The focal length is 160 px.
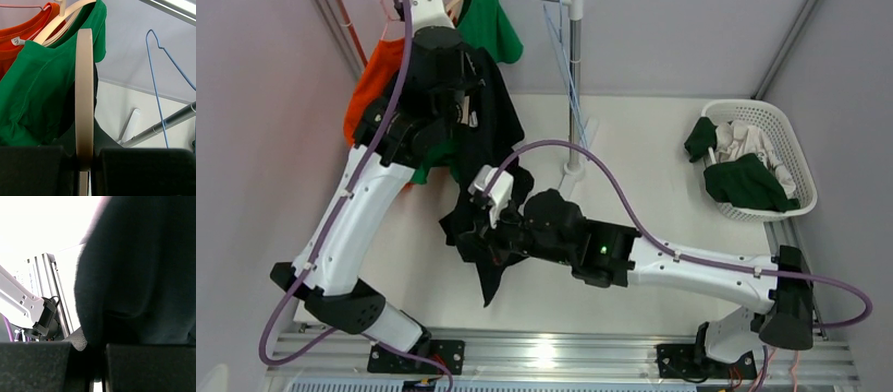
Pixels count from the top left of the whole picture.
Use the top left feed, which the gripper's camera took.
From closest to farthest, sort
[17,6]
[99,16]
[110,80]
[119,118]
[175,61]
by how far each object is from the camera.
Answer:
[99,16] < [17,6] < [175,61] < [119,118] < [110,80]

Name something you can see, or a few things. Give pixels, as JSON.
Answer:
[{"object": "wooden hanger", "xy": [85, 81]}]

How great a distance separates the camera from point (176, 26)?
0.486 meters

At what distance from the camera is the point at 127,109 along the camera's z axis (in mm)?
704

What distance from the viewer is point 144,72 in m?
0.674

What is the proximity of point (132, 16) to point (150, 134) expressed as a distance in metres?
0.334

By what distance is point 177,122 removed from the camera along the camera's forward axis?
1.055ft

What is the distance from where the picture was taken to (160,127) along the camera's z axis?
366mm

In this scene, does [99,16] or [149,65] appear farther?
[149,65]

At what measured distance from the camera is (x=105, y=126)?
64.0 cm

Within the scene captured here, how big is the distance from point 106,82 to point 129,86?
113 mm

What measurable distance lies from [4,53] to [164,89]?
67.6 centimetres

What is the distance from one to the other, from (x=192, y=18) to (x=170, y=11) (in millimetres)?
23

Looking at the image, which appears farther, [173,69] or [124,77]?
[124,77]

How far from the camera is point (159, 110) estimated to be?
0.712 m

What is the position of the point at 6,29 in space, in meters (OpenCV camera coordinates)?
(-0.169, -0.126, 0.282)

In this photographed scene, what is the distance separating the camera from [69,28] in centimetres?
26.7

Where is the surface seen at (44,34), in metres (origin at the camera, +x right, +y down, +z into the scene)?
(-0.069, -0.081, 0.199)
